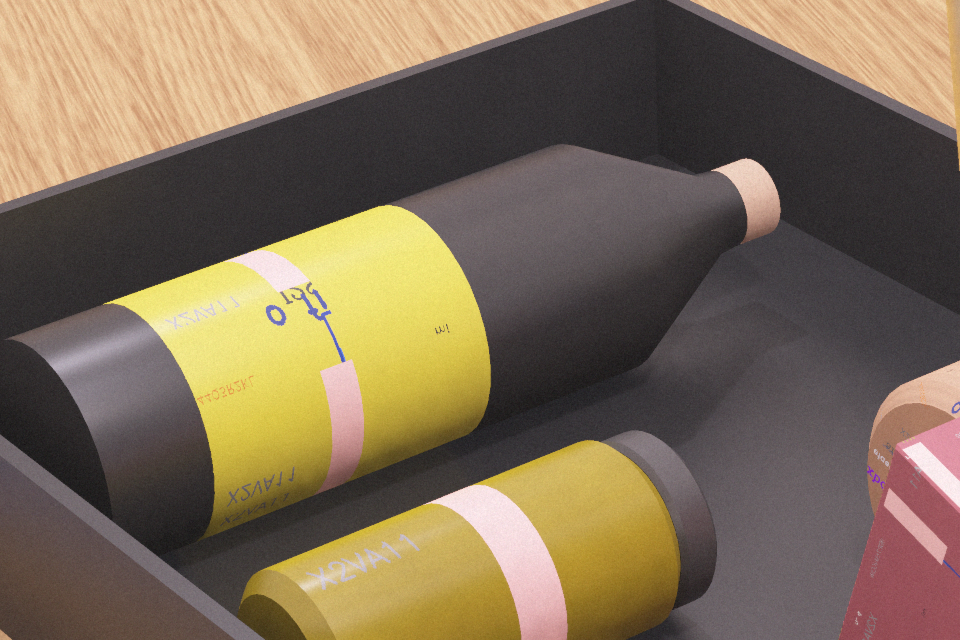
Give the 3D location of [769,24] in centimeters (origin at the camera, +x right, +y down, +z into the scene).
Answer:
(12.9, -13.2, 173.5)

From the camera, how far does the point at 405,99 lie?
5.005 ft

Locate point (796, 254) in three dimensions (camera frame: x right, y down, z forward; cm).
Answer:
(12.4, -2.6, 153.2)

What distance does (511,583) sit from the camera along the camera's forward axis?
1229mm

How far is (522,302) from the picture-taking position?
137.3 cm

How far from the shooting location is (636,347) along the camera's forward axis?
141.4cm

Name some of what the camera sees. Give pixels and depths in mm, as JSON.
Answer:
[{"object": "bottle", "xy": [369, 337], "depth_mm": 1341}]

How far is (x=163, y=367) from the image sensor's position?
1.306 m

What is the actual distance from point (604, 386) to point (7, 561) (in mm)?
258

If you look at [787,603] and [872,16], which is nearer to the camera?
[787,603]

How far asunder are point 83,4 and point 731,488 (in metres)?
0.533

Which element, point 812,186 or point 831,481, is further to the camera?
point 812,186

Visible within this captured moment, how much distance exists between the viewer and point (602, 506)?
49.31 inches

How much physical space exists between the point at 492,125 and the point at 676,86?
0.084m

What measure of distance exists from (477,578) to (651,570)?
0.065m

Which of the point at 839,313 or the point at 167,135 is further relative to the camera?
the point at 167,135

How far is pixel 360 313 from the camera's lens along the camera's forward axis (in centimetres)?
134.2

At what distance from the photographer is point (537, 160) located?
141.5cm
